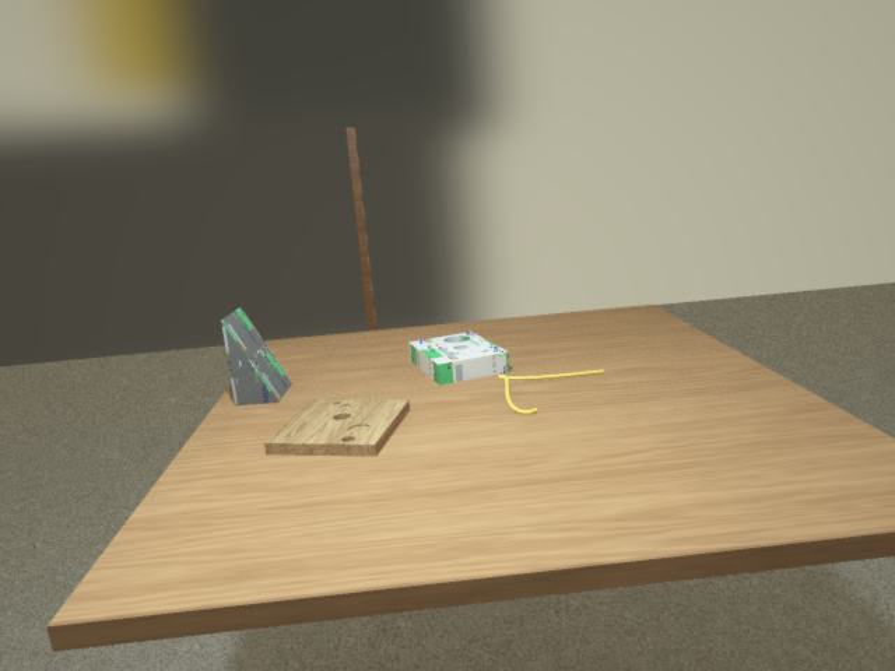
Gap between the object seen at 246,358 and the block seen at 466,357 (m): 0.233m
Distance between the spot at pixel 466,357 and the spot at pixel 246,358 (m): 0.376m
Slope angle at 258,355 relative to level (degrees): 64 deg
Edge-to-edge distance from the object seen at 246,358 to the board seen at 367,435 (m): 0.089m
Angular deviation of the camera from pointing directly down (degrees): 76 deg
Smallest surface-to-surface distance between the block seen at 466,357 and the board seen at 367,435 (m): 0.123m
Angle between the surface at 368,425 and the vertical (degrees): 86 deg
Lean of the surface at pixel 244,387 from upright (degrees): 0 deg
